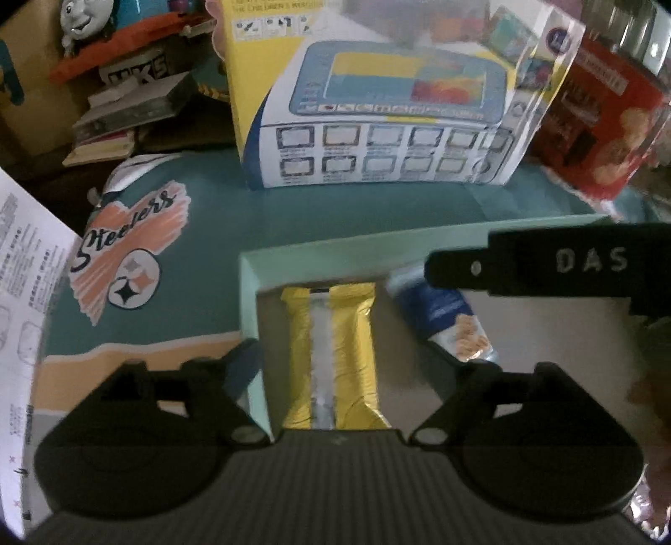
[request] Does the surface at (x=592, y=161) sit beyond the 20 cm mark from the camera? (Y/N)
[reply] Y
[request] What depth does the camera see the surface at (x=326, y=156) at (centimetres)? Number only.
[reply] 28.5
[request] Which has the larger depth value, the yellow snack packet seen at (x=330, y=356) or the toy carton seen at (x=377, y=105)?
[reply] toy carton
[request] I'm trying to figure out if the teal cloth seen at (x=335, y=209) or the blue-and-white snack packet seen at (x=445, y=319) is closer to the camera. Which?
[reply] blue-and-white snack packet
